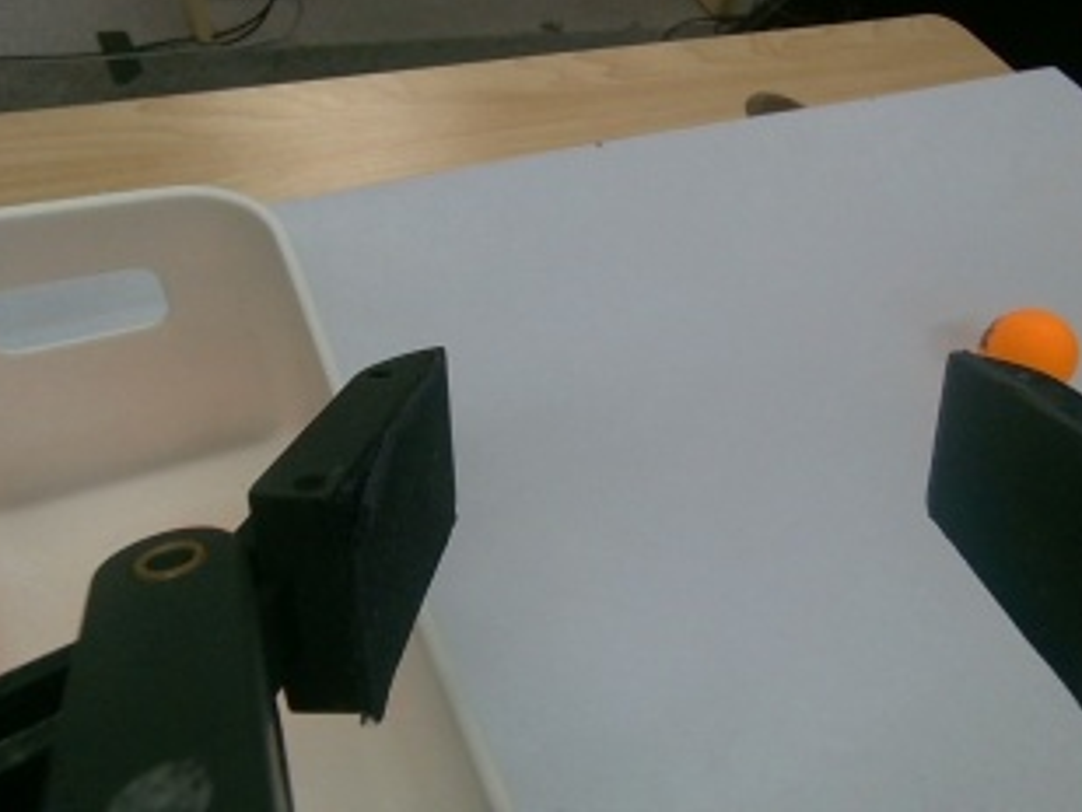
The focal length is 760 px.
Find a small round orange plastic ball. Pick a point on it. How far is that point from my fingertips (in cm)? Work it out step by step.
Where the fingertips would meet: pixel (684, 405), depth ≈ 11.2 cm
Small round orange plastic ball: pixel (1031, 341), depth ≈ 32.4 cm
Forward = object depth - fingertip depth = 32.4 - 11.2 = 21.2 cm
Right of the fingertips ≈ 16.7 cm
Down from the fingertips ≈ -2.4 cm
Distance = √(forward² + right² + down²) = √(21.2² + 16.7² + (-2.4)²) = 27.1 cm
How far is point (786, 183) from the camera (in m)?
0.401
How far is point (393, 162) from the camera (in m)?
0.375
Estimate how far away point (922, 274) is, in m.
0.385
